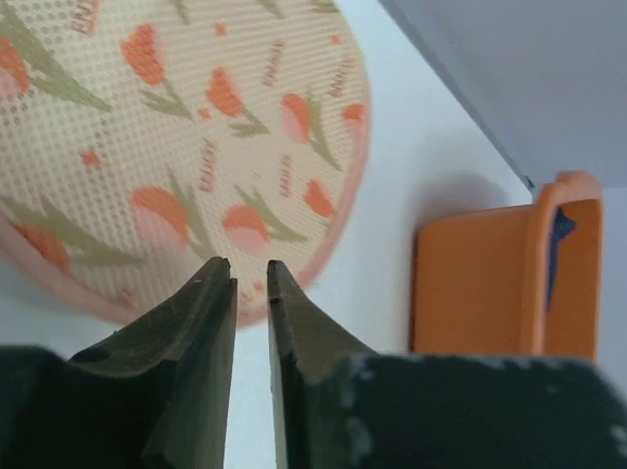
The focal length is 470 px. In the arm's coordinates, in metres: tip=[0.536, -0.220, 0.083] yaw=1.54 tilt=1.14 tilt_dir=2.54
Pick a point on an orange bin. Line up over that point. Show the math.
Orange bin: at (482, 247)
Where the gripper would land: (164, 257)
Gap right in the picture ≈ 0.255 m
Gap up in the picture ≈ -0.008 m, after correcting for the viewing angle (in raw pixels, the point is above the landing spot)
Picture right, in the arm's axes = (cos(yaw), sin(yaw)) = (cos(1.54), sin(1.54)) = (0.031, 1.000)
Picture up, in the arm's axes = (-sin(yaw), cos(yaw)) = (-1.000, 0.031)
Move = gap right × picture right + gap up × picture up = 0.255 × (0.031, 1.000) + (-0.008) × (-1.000, 0.031) = (0.016, 0.255) m
Goal = tip + move = (0.536, -0.220) + (0.016, 0.255) = (0.552, 0.035) m
Distance to move = √(0.016² + 0.255²) = 0.256 m
Already lined up (within 0.02 m)? 0.256 ≥ 0.02, so no
